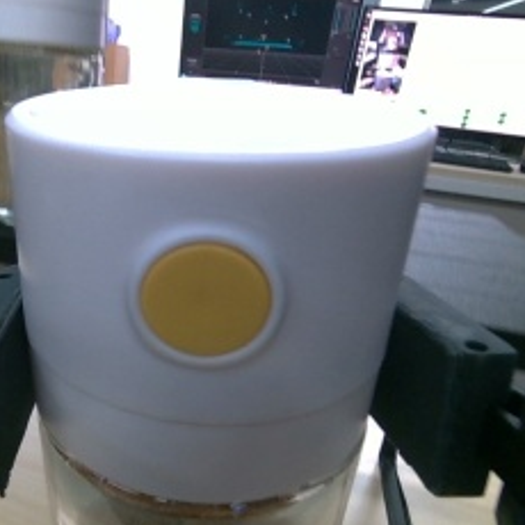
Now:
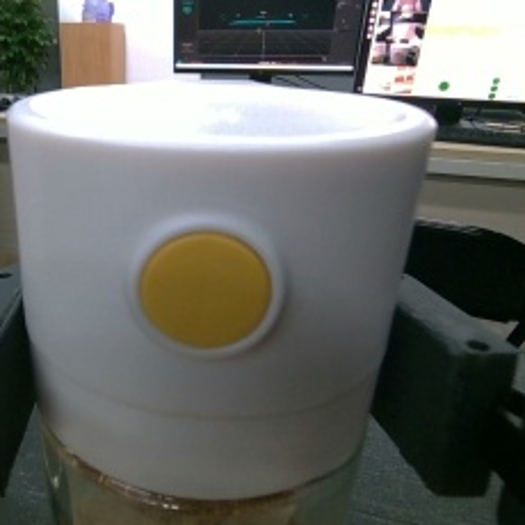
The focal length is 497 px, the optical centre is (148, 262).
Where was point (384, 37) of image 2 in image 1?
[371, 66]
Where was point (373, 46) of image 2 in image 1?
[360, 73]
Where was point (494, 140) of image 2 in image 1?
[463, 162]
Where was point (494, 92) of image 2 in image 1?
[465, 121]
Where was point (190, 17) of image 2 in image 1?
[197, 35]
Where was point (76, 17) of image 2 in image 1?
hidden
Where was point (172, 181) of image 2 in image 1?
moved
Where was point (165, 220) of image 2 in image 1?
moved
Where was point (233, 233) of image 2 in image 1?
moved
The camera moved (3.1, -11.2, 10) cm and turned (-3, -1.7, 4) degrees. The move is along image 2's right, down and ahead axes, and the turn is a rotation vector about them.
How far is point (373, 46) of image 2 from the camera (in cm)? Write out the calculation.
In image 1: (360, 73)
Lens distortion: small
Corrected for the turn = (360, 73) rotated by (3, 1.7, -4) degrees = (368, 24)
Parallax in y = 24 - 46 = -22 px
Pixels from centre = 24 - 262 = -238 px
Depth = (focal length · move down - pixels from centre · move ahead) / parallax = (497 · (-11.2) - (-238) · 10) / (-22) = (-5566.4 - (-2380)) / (-22) = -3186.4 / (-22) = 144.8 cm
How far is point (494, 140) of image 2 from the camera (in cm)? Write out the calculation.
In image 1: (463, 162)
Lens distortion: small
Corrected for the turn = (463, 162) rotated by (3, 1.7, -4) degrees = (479, 109)
Parallax in y = 109 - 140 = -31 px
Pixels from centre = 109 - 262 = -153 px
Depth = (focal length · move down - pixels from centre · move ahead) / parallax = (497 · (-11.2) - (-153) · 10) / (-31) = (-5566.4 - (-1530)) / (-31) = -4036.4 / (-31) = 130.2 cm
